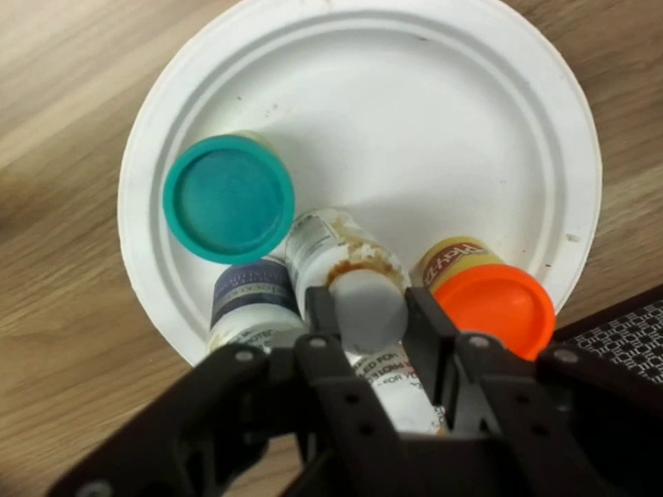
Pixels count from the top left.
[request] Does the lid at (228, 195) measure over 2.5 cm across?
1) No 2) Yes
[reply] 2)
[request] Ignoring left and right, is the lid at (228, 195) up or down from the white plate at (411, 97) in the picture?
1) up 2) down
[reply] 2)
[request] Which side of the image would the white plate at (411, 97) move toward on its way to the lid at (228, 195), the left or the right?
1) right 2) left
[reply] 2)
